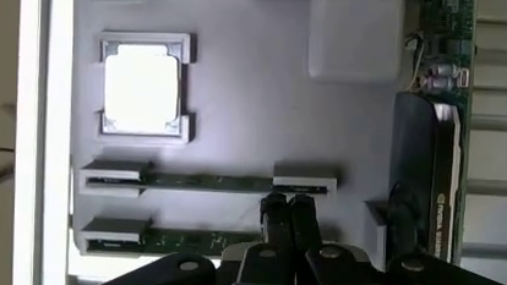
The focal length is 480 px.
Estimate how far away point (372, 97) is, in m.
0.281
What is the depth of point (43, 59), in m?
0.303
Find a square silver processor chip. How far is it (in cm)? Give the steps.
Pixel: (143, 115)
Edge pixels: (145, 146), (147, 33)
Apparent size = √((147 − 145)² + (146 − 33)²) = 113 px
Real size ≈ 6.5 cm
Distance from the camera = focal length × real size / apparent size = 480 × 6.5 / 113 = 27.6 cm
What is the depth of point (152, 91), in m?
0.276
